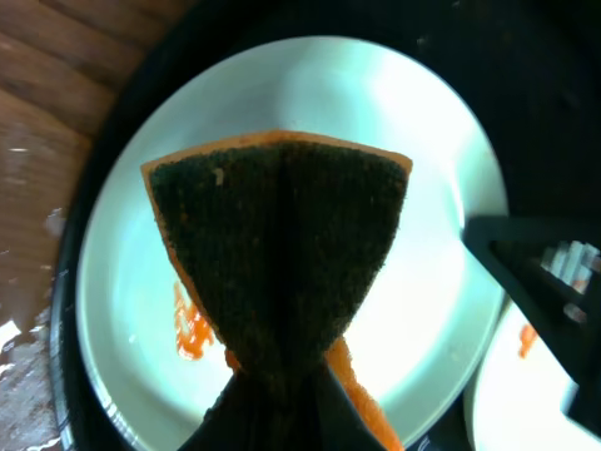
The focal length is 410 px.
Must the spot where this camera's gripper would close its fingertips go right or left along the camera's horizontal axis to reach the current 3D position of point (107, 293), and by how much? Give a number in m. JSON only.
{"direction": "left", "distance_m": 0.066}

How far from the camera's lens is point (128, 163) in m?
0.141

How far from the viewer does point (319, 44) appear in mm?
158

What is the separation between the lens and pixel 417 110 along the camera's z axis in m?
0.184

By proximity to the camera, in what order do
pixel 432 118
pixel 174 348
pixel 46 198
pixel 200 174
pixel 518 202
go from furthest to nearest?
pixel 518 202 → pixel 432 118 → pixel 174 348 → pixel 46 198 → pixel 200 174

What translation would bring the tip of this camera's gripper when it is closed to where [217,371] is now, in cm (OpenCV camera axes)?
(-3.0, 2.8, 7.5)

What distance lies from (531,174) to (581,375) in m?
0.123

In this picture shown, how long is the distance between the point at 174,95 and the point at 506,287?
0.164m

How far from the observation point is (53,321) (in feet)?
0.473

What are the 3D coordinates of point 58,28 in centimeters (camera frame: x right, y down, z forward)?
(-8.1, -6.6, 13.1)

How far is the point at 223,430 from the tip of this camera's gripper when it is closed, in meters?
0.037

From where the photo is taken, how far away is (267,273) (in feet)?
0.246

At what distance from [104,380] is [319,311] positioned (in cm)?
11.2

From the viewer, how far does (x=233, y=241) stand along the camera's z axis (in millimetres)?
75

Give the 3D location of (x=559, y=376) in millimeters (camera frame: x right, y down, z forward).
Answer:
(159, 93, 255)

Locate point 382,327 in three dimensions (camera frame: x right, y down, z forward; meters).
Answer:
(0.040, 0.050, 0.202)

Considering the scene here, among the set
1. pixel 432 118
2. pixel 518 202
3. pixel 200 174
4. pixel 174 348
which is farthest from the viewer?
pixel 518 202

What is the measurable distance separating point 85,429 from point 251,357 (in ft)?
0.409

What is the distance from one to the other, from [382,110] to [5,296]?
0.164 meters

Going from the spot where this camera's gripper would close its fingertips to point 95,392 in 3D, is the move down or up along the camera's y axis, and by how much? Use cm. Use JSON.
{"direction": "down", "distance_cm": 2.8}

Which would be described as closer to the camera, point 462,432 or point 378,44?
point 378,44

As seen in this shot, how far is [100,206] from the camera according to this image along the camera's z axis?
0.139 meters

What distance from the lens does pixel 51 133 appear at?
0.444ft

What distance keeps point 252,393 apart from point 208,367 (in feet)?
0.352

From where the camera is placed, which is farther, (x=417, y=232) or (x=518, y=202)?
(x=518, y=202)

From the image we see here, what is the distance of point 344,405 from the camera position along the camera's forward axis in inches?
2.63

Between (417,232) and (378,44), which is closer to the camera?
(378,44)
